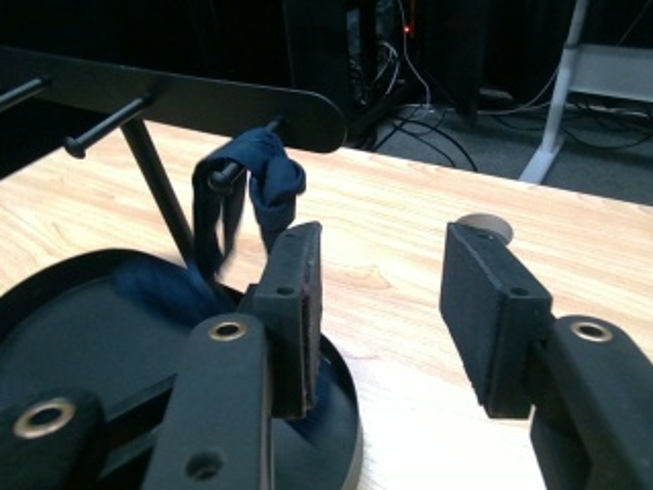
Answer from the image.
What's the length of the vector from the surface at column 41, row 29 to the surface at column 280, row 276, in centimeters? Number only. 137.6
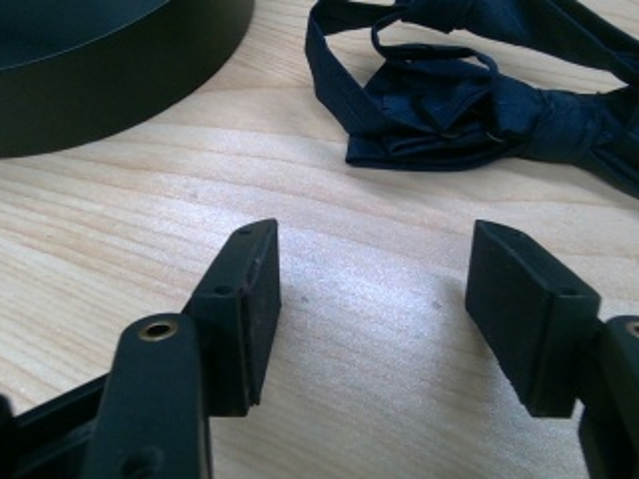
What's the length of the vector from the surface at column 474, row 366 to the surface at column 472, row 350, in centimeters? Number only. 0.4
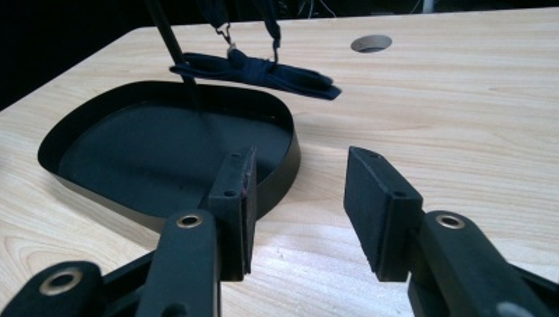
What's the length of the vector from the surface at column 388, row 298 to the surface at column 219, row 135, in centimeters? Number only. 21.0
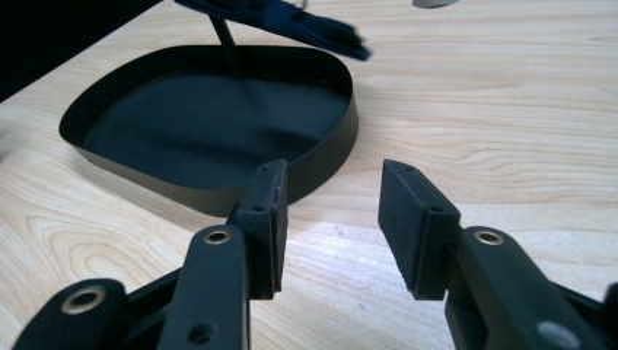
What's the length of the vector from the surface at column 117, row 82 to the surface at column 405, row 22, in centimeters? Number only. 31.7
